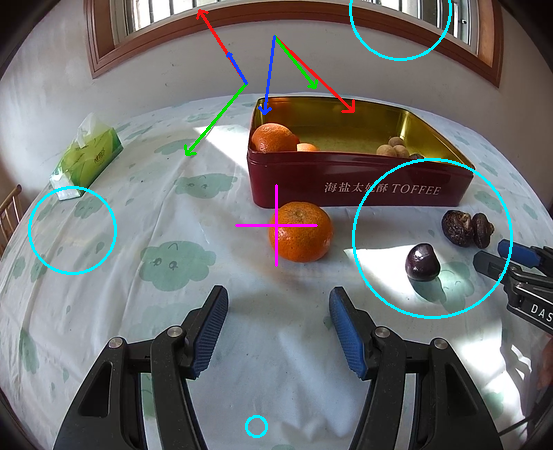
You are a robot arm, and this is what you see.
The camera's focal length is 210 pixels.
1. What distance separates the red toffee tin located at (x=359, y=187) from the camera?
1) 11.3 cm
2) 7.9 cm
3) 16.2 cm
3)
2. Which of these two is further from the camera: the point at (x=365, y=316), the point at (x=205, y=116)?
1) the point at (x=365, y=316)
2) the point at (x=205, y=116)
2)
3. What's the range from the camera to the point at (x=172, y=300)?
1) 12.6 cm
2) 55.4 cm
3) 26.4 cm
1)
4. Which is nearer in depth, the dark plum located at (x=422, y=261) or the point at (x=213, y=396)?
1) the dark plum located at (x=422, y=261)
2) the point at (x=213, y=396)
2)
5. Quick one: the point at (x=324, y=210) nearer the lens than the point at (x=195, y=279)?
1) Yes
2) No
2)
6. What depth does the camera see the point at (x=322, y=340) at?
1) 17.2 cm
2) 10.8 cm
2)
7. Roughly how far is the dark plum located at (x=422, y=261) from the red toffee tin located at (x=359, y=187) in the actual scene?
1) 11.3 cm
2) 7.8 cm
2)
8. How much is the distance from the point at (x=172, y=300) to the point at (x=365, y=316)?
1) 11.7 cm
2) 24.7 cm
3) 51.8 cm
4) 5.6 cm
1)
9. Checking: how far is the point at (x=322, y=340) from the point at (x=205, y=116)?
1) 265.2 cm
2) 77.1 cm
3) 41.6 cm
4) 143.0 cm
3)
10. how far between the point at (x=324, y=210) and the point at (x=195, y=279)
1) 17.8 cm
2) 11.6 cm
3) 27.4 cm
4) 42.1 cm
2)
